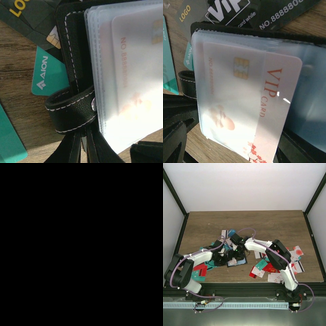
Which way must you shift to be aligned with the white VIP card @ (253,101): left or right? Right.
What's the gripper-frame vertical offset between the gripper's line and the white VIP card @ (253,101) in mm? Up by 29 mm.
